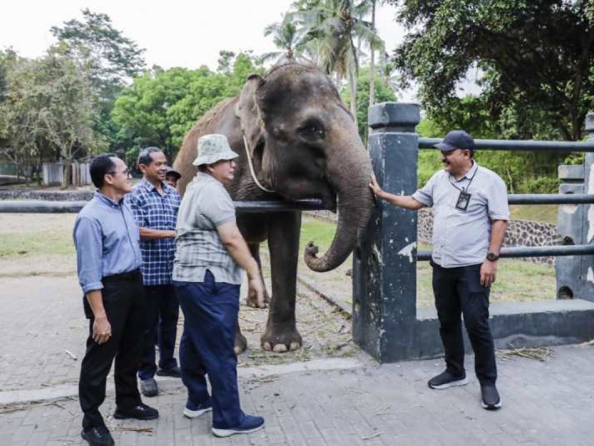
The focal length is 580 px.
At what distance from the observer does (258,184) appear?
15.4 ft

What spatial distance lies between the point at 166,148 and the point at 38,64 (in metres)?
12.6

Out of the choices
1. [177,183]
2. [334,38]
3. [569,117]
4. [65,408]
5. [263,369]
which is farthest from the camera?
[334,38]

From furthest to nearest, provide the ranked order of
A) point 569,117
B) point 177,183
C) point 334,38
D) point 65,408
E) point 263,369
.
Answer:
point 334,38
point 569,117
point 177,183
point 263,369
point 65,408

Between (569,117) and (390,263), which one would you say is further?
(569,117)

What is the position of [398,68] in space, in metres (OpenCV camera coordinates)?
(3.04, -4.64, 17.46)

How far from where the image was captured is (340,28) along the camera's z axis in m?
30.9

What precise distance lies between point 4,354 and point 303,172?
3195mm

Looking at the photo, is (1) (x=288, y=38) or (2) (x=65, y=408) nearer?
(2) (x=65, y=408)

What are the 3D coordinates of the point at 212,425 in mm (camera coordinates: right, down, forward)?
(-496, 1190, 3422)

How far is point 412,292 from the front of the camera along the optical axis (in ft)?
14.6

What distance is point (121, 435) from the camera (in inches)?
131

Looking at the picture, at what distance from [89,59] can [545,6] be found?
2813cm

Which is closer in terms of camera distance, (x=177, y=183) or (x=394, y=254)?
(x=394, y=254)

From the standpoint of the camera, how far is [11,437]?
3299 millimetres

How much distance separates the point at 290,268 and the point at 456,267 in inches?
62.6

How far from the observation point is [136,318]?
3481mm

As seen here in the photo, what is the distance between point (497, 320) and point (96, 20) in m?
67.2

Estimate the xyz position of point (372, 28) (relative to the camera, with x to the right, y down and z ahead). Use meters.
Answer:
(4.10, -10.53, 31.48)

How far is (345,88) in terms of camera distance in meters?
50.7

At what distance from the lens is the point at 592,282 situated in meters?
5.09

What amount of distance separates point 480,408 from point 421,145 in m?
1.96

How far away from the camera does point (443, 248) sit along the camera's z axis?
3933mm
